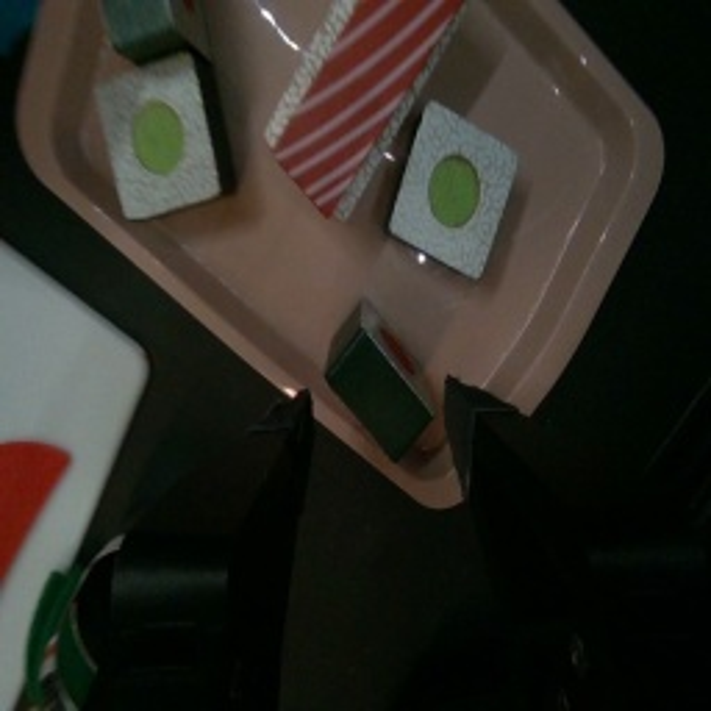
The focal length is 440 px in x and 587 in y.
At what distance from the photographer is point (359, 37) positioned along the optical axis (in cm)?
13.3

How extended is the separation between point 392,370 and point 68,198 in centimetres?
13.6

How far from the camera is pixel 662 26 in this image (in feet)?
0.538

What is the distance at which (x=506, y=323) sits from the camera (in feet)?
0.617

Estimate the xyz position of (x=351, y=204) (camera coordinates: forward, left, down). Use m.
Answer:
(0.146, 0.001, -0.038)

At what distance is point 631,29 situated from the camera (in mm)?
164

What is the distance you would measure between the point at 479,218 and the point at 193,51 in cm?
10.9

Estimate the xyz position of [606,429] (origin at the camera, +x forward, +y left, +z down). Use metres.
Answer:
(0.200, -0.116, 0.025)

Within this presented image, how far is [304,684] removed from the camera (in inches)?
9.08

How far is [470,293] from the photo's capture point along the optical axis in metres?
0.185

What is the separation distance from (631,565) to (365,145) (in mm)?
110

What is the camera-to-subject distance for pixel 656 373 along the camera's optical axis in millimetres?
194

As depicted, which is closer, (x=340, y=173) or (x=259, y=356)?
(x=340, y=173)

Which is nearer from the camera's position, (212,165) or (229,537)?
(229,537)

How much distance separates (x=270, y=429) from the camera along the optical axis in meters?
0.113

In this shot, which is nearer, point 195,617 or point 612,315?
point 195,617

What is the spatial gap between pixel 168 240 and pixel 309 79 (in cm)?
8.0

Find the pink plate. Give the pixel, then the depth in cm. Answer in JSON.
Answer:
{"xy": [595, 209], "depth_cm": 17.6}
